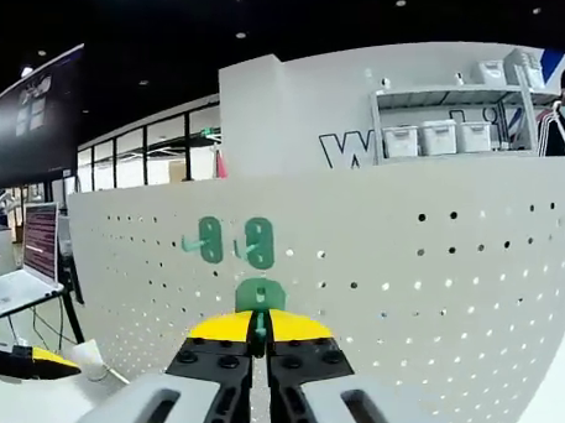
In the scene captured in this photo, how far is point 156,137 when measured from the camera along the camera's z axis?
13.156 feet

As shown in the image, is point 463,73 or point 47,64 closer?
point 47,64

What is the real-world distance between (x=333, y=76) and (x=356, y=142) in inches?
30.54

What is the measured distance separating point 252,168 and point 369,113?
4.484ft

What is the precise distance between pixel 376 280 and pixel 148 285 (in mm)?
256

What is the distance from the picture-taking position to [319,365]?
0.225 ft

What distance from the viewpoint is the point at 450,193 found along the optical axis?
0.534 ft

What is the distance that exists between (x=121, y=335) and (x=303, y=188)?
37.8 cm

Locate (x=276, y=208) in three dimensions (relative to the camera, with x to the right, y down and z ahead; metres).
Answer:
(-0.005, -0.002, 0.212)

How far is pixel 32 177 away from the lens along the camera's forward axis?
0.457 m

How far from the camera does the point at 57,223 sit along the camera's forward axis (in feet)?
1.745

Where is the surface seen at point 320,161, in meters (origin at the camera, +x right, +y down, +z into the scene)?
(0.405, -0.516, 2.679)

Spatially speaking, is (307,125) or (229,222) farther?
(307,125)

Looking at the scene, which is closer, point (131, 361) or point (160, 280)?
point (160, 280)

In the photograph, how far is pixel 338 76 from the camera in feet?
8.172

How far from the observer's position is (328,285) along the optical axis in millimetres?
204

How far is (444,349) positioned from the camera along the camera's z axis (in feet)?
0.564
